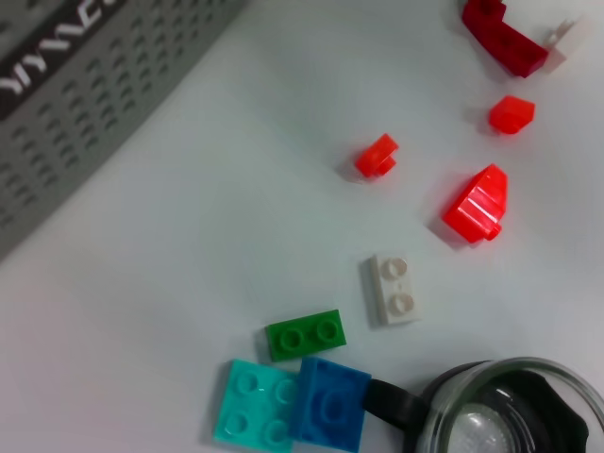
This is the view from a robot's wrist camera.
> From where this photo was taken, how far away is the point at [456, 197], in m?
around 0.280 metres
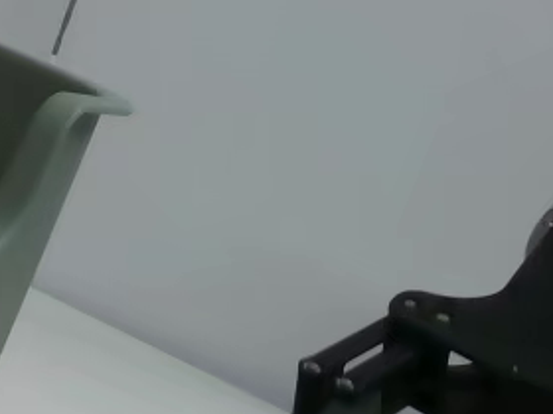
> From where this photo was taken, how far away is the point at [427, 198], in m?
around 0.828 metres
